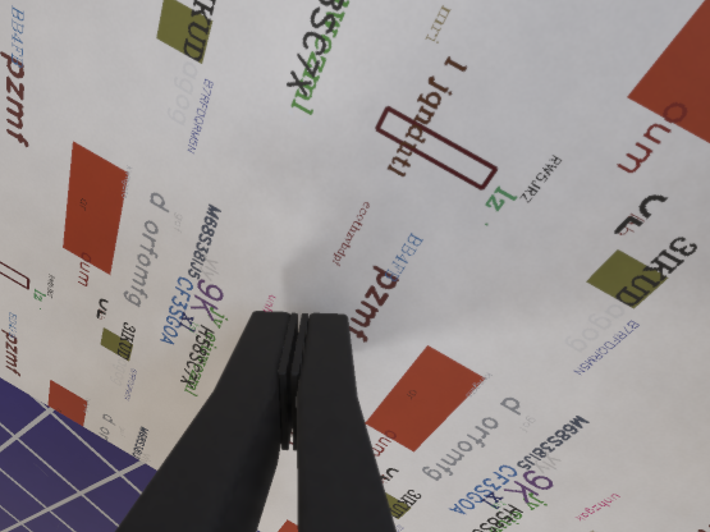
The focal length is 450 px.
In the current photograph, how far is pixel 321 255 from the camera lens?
10.7 cm

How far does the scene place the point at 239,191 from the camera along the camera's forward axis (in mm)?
105

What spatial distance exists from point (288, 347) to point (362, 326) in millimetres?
27

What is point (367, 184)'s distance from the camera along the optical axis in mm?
95

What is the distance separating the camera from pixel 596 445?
0.369ft

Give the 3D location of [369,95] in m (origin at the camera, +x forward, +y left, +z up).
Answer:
(0.086, -0.003, 0.033)

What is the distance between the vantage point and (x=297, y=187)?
100mm

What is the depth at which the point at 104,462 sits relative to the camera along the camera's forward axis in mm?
186

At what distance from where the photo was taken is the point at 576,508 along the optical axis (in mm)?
124

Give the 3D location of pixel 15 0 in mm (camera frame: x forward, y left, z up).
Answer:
(96, 74, 58)

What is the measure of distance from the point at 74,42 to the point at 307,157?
0.190ft

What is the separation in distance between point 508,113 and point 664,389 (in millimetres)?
69

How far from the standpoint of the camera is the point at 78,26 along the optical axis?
0.313 feet

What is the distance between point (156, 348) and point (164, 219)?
4.7 cm

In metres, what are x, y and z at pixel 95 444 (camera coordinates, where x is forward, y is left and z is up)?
(0.181, 0.104, -0.071)

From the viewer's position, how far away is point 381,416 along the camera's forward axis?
12.8cm

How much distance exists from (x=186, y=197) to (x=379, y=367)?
6.5 cm
